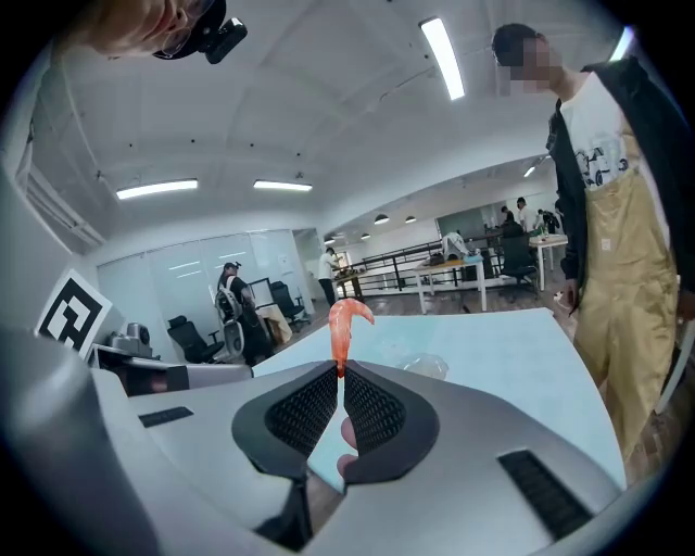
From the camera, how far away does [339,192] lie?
365.5 centimetres

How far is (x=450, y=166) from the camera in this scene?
2158 millimetres

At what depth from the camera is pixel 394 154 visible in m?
2.606

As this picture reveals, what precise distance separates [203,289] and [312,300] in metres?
2.550

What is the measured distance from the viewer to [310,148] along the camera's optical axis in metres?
2.592

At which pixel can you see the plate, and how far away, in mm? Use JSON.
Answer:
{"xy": [418, 365], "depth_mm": 459}

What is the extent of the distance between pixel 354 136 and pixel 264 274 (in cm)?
324.0

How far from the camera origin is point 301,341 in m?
0.891

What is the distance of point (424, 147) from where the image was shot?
7.417 ft

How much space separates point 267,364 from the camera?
702 millimetres

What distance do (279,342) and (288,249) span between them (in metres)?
2.038

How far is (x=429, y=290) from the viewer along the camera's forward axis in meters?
2.976

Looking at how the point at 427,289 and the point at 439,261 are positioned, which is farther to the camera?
the point at 427,289

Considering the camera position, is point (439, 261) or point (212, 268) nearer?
point (439, 261)

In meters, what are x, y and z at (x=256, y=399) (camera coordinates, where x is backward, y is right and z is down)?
(-0.060, -0.042, 0.056)

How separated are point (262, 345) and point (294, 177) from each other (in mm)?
3421

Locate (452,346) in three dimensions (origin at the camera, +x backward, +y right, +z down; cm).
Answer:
(-49.5, 37.2, 24.3)

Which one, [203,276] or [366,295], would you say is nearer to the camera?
[203,276]
